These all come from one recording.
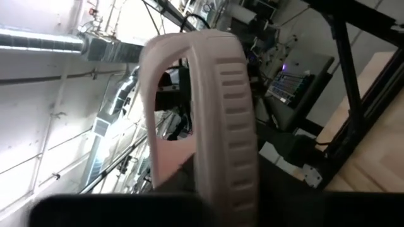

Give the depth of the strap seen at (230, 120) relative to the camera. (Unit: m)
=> 0.07m
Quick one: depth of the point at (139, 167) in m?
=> 4.53m
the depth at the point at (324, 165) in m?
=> 0.56m
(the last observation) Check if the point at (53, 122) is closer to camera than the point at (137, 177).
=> yes
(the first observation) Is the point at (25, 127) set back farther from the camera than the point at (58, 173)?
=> no
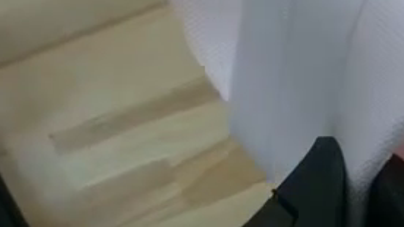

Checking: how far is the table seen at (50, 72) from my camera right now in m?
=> 0.35m
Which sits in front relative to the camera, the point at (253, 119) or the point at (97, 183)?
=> the point at (253, 119)
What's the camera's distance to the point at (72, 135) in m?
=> 0.36m
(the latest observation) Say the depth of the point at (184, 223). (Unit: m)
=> 0.36m
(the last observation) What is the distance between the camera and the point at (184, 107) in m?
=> 0.34m
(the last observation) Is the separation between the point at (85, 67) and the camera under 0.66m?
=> yes
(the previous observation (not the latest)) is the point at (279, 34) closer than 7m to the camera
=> yes
